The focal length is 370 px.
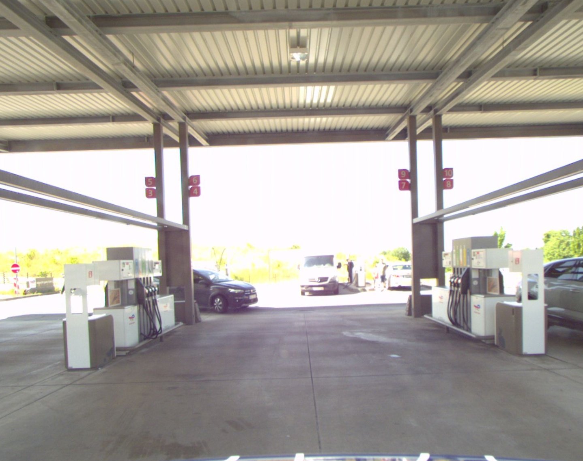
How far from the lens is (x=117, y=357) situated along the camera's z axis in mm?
6249

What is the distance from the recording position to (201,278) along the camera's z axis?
13.3m

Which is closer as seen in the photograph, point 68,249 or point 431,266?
point 431,266

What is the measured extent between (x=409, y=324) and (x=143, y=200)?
7888 mm

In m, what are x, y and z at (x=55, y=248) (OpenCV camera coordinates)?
(-35.04, 2.89, 55.73)

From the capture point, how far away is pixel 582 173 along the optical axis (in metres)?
3.96

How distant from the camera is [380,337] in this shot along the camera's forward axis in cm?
804

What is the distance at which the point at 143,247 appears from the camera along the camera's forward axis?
5724 cm

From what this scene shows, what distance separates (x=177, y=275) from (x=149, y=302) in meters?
2.68

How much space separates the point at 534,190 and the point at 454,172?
5565 millimetres

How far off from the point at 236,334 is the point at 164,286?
8.32 feet

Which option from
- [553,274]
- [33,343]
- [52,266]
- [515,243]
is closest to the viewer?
[553,274]

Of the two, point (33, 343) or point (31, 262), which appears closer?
point (33, 343)

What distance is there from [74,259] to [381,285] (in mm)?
45190

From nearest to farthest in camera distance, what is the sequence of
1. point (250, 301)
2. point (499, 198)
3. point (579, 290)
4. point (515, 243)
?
point (499, 198) → point (579, 290) → point (250, 301) → point (515, 243)

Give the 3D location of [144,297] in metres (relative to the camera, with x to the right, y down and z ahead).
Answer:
(-2.94, 1.36, 7.38)

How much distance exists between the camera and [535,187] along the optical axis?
15.5 feet

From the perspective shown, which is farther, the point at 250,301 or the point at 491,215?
the point at 250,301

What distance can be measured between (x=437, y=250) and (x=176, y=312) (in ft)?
24.6

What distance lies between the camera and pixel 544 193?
461cm

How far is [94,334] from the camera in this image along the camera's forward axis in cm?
573

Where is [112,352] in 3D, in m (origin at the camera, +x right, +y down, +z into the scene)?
(-3.17, 2.17, 6.41)

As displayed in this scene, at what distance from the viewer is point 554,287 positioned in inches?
266
